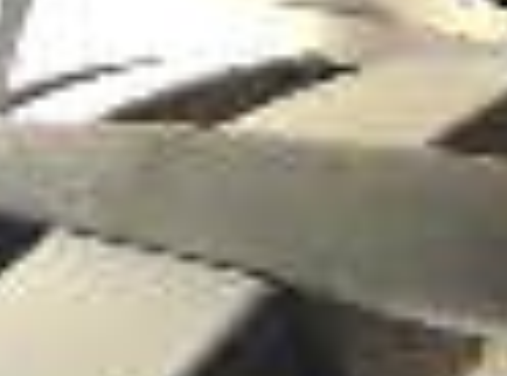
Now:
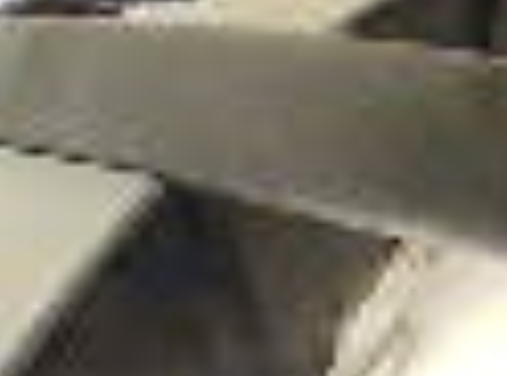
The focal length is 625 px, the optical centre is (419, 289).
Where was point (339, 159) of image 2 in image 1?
[433, 268]
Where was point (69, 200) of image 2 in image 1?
[183, 295]
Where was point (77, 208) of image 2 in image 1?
[191, 303]
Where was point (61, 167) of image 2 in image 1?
[176, 264]
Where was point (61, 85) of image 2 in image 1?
[179, 190]
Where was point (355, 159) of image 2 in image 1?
[448, 269]
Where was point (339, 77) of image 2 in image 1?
[435, 193]
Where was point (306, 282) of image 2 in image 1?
out of view
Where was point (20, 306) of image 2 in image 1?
out of view
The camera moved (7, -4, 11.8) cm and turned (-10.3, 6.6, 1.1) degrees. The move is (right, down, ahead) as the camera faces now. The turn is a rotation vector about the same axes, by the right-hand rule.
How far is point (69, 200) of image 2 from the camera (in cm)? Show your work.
In image 1: (183, 295)
Lens distortion: too large to triangulate
Depth ≈ 199.2 cm
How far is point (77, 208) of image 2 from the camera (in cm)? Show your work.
In image 1: (191, 303)
Lens distortion: too large to triangulate
Depth ≈ 196.0 cm
